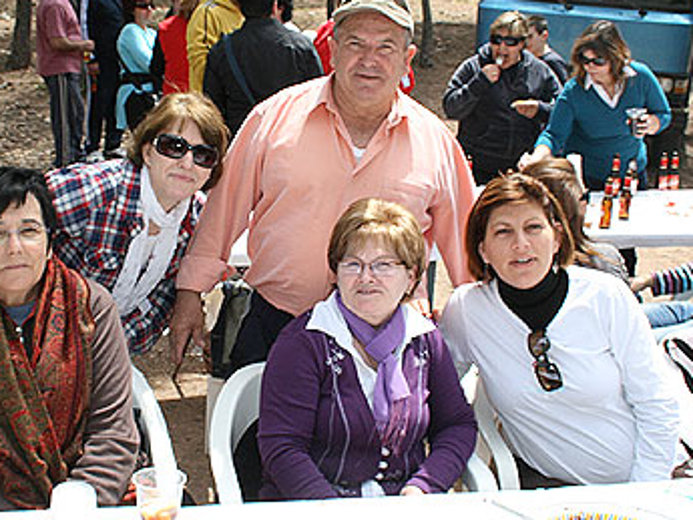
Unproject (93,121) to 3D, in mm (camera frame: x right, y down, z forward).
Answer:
(-2295, -1257, 9048)

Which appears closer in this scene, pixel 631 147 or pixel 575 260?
pixel 575 260

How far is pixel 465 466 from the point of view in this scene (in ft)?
9.38

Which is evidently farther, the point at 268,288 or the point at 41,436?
the point at 268,288

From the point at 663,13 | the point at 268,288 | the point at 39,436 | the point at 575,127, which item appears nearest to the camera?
the point at 39,436

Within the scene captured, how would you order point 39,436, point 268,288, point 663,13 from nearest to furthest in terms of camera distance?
point 39,436 < point 268,288 < point 663,13

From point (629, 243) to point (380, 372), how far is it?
8.54ft

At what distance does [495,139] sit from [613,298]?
10.0ft

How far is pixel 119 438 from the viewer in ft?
8.94

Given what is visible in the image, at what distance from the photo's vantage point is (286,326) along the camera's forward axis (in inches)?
123

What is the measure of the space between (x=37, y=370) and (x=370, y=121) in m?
1.31

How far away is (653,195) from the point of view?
5.87 meters

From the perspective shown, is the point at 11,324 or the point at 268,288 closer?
the point at 11,324

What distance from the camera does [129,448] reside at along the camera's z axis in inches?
108

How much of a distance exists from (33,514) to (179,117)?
1302 millimetres

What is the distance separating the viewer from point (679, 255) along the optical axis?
25.2 ft

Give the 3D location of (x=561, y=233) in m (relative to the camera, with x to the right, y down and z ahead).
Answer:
(0.63, -0.08, 3.01)

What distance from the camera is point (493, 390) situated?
310 cm

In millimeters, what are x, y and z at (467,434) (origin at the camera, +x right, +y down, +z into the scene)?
(336, 490, 2886)

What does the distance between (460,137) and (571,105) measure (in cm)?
71

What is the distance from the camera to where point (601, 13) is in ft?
29.2

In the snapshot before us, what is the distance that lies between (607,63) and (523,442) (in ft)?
9.51

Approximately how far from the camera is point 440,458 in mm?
2822
